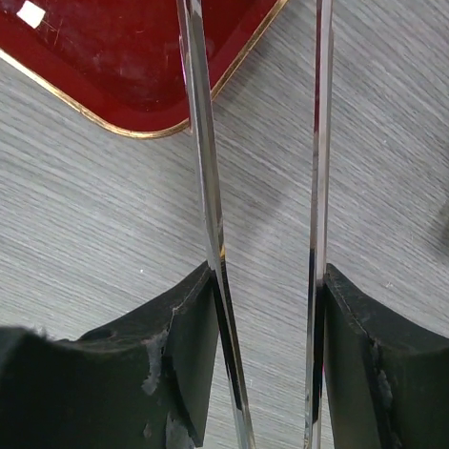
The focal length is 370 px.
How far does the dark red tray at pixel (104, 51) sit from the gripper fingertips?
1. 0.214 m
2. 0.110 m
2.
